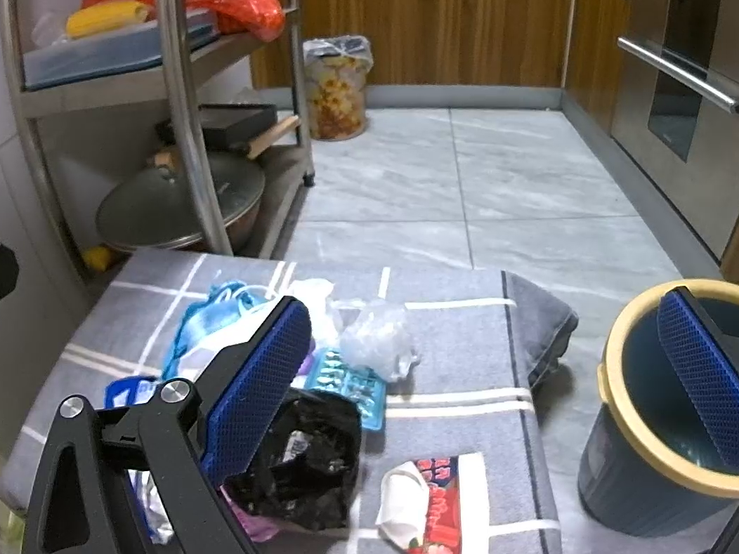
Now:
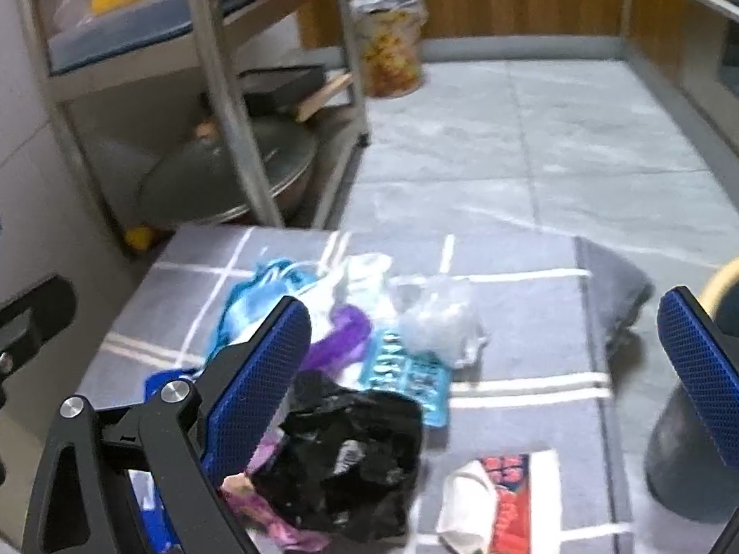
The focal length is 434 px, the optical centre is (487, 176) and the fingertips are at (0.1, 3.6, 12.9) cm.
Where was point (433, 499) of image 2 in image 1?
[372, 498]
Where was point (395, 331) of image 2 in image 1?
[336, 349]
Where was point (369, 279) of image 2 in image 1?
[313, 303]
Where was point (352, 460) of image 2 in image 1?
[299, 449]
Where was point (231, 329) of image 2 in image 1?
[188, 342]
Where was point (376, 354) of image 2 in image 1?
[319, 367]
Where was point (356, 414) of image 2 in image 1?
[303, 407]
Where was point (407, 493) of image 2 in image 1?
[349, 490]
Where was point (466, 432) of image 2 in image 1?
[400, 438]
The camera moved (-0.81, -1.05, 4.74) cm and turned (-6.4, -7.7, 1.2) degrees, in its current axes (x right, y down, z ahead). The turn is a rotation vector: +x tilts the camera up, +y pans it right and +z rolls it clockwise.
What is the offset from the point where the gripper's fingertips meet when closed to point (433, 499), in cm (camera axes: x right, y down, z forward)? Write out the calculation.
In image 1: (372, 498)
Lens distortion: too large to triangulate
Estimated depth ≈ 23.6 cm
Right of the camera ≈ -3.8 cm
Down from the camera ≈ 22.2 cm
From the fingertips = (right, down, depth) - fingertips = (-3.8, 22.2, 23.6) - (0.1, 3.6, 12.9) = (-3.9, 18.6, 10.7) cm
Between the fingers? no
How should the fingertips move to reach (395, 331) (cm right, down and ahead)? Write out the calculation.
In image 1: (336, 349)
Lens distortion: too large to triangulate
Estimated depth ≈ 34.9 cm
Right of the camera ≈ -7.9 cm
Down from the camera ≈ 13.2 cm
From the fingertips = (right, down, depth) - fingertips = (-7.9, 13.2, 34.9) - (0.1, 3.6, 12.9) = (-8.0, 9.6, 22.0) cm
Between the fingers? no
